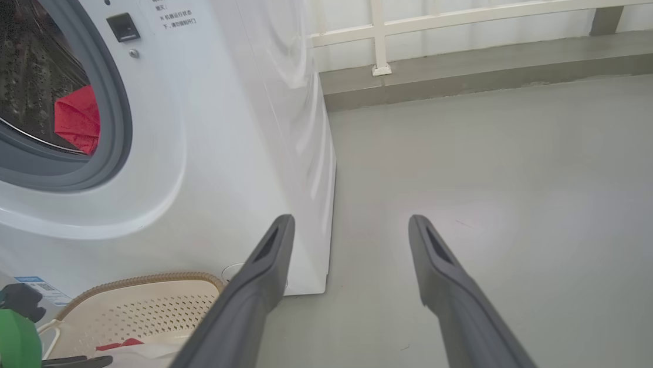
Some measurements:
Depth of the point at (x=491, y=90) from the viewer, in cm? 104.3 centimetres from the camera.
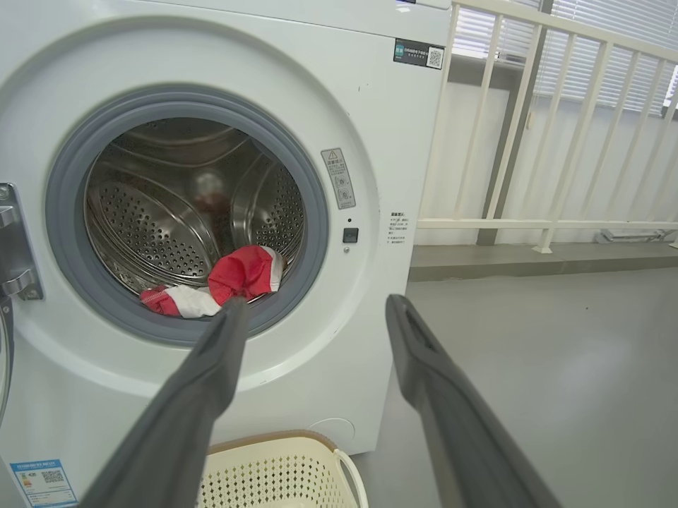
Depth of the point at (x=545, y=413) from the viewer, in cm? 84.8 centimetres from the camera.
